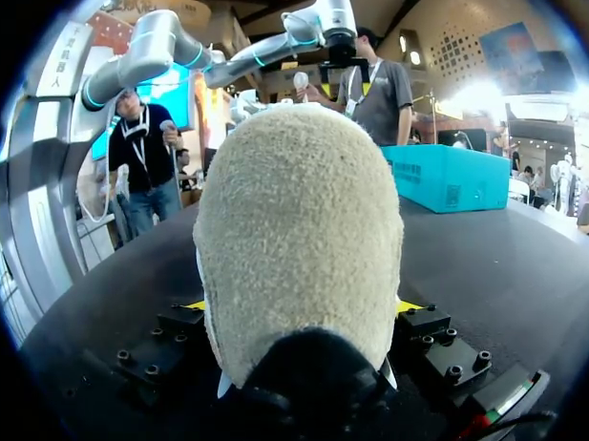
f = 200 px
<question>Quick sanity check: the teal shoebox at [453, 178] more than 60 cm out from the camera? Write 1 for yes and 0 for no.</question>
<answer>0</answer>
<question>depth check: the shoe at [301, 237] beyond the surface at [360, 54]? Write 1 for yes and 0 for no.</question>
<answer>0</answer>
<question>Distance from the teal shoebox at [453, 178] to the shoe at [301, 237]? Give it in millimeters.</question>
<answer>Approx. 418 mm</answer>
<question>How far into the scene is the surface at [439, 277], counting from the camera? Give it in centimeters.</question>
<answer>Approx. 15.7 cm</answer>
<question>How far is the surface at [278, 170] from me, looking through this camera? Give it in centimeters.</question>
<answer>Approx. 5.3 cm</answer>
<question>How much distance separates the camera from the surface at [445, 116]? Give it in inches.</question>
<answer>Approx. 148.9 in</answer>
